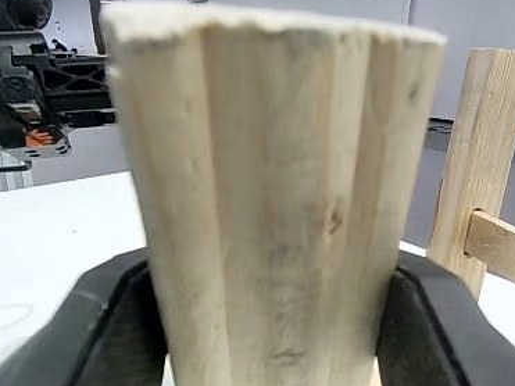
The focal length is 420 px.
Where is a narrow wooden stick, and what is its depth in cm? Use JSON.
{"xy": [497, 75], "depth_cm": 19.3}
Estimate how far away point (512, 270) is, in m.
0.208
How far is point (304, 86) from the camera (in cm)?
5.8
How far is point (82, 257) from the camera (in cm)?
47.7
